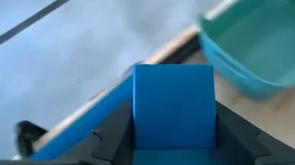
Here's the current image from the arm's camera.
The blue block @ (173,106) lies at roughly 3.5 inches from the camera.
In terms of distance to the camera, between point (52,69) and point (258,100) the larger belongs to point (52,69).
Measured in 3D, the distance from the blue block @ (173,106) to point (231,142) is 0.9 inches.
Comparing point (192,5) with point (179,83), the object at greater depth is point (192,5).
